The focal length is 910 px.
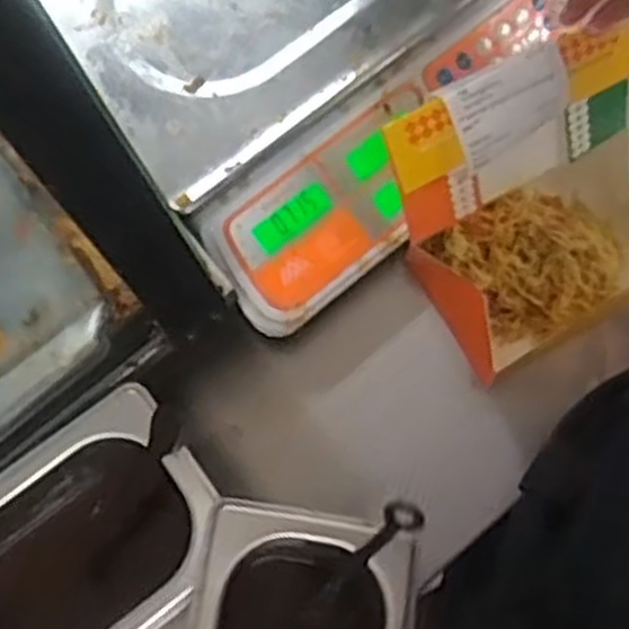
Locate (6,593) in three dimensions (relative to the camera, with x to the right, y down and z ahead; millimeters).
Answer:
(-172, 154, 536)

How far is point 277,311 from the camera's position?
60.3cm

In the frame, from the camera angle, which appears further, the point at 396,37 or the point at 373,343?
the point at 373,343

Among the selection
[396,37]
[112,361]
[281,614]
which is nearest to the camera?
[112,361]

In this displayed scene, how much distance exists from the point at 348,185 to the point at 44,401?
0.236 metres

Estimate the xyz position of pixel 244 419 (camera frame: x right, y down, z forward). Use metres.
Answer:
(-0.050, 0.073, 0.663)

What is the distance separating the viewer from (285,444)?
666 mm

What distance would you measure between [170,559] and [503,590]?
202mm

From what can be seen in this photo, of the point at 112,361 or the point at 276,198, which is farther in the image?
the point at 276,198

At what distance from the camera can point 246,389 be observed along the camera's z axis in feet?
2.182

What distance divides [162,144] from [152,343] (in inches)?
5.26

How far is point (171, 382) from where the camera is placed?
657 mm

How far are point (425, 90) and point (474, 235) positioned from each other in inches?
4.14

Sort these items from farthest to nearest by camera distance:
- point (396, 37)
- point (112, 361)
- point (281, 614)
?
point (281, 614) → point (396, 37) → point (112, 361)

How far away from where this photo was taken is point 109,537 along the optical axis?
55.9 cm

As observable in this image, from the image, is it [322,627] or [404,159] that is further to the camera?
[322,627]

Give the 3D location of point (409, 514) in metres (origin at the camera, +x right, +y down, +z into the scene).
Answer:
(0.046, 0.096, 0.456)

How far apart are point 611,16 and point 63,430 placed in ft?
1.270

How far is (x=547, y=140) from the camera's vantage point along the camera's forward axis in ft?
1.905

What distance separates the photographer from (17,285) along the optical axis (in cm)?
56.0

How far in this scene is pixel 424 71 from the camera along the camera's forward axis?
60.6 centimetres

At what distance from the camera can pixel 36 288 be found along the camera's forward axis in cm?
56.2

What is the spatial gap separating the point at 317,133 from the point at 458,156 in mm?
94
